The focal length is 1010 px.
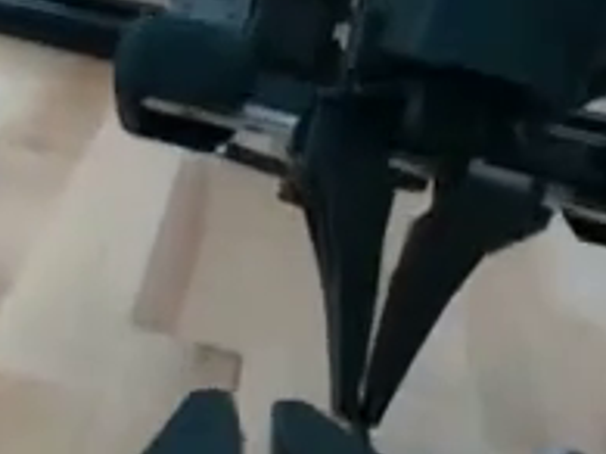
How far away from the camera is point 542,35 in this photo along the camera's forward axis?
251mm

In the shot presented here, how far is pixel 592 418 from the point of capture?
38.5 centimetres

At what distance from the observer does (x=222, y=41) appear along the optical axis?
292 mm

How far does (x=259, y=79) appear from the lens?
0.992ft

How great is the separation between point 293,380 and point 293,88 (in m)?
0.105

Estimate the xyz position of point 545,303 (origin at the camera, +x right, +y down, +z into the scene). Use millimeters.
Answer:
(104, 34, 459)

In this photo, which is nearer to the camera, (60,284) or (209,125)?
(209,125)

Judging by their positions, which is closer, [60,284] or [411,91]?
[411,91]

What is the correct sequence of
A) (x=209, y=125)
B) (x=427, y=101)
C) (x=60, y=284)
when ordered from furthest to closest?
1. (x=60, y=284)
2. (x=209, y=125)
3. (x=427, y=101)

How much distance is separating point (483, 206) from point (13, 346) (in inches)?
6.16

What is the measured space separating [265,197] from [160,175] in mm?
51

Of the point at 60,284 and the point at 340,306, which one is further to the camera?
the point at 60,284

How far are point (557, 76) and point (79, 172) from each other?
258 millimetres

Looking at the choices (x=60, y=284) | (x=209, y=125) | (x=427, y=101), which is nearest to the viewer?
(x=427, y=101)

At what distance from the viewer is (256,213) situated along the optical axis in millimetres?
463

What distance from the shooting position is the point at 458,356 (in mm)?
397

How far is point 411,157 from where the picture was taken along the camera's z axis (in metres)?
0.289

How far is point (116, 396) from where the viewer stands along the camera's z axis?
31.7 cm

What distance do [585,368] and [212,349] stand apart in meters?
0.157

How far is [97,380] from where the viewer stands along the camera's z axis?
321 mm

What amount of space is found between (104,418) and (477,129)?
5.51 inches

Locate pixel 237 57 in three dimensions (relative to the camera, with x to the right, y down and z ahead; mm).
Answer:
(-20, -49, 294)

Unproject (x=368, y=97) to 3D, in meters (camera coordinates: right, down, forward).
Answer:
(0.017, -0.035, 0.283)
